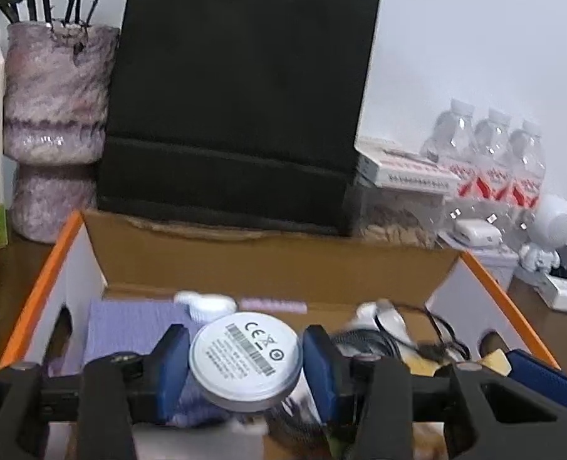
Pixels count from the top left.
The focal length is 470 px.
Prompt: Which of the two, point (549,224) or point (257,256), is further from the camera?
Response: Point (549,224)

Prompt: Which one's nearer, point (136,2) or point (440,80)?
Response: Point (136,2)

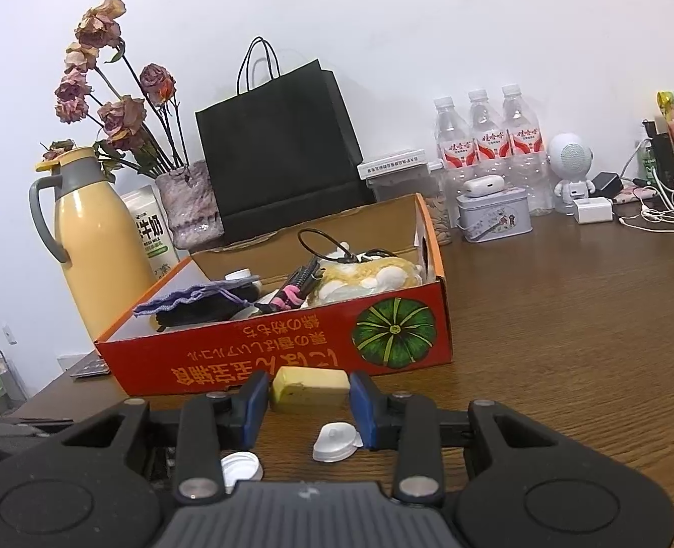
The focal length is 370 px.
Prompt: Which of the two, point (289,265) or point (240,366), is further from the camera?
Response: Point (289,265)

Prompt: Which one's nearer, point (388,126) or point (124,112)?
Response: Point (124,112)

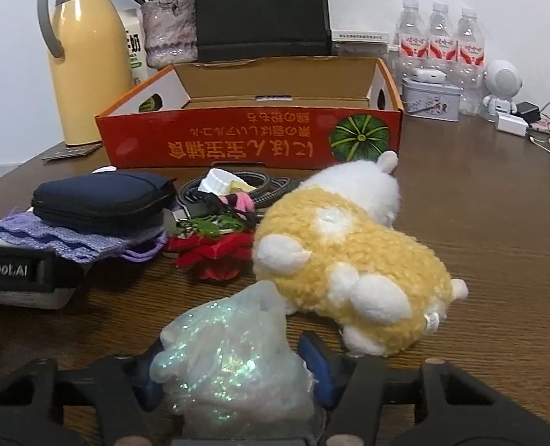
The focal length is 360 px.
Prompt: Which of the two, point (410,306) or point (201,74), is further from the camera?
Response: Point (201,74)

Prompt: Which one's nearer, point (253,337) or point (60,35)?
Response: Point (253,337)

